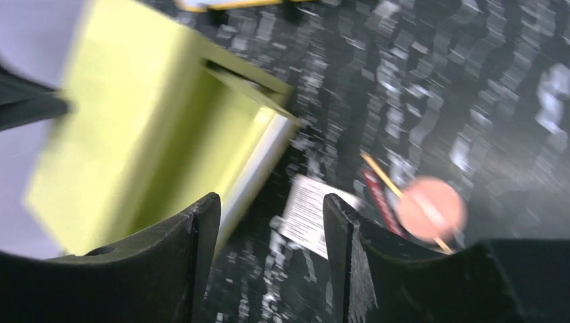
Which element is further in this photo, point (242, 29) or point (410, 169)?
point (242, 29)

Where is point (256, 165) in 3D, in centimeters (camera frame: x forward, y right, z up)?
(25.8, -2.6, -0.1)

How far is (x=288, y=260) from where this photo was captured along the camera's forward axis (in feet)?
1.231

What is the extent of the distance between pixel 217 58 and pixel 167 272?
0.255 metres

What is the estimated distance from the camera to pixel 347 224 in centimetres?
9.8

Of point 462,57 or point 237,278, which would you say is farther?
point 237,278

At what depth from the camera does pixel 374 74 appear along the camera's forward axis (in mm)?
330

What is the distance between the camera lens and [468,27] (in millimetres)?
282

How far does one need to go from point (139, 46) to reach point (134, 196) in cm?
15.0

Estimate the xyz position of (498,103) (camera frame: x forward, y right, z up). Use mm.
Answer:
(265, 195, 56)

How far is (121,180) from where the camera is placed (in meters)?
0.286

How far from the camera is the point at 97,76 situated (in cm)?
28.7

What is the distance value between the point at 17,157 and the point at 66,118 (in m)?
0.468

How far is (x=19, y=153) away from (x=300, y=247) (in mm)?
662

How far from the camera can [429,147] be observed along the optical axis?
29.4 cm

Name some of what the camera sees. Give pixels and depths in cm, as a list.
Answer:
- box (154, 134): 28.5 cm
- stick (376, 195): 31.9 cm
- packet (310, 215): 35.7 cm

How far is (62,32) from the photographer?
2.095 feet

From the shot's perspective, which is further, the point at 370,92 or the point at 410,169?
the point at 370,92
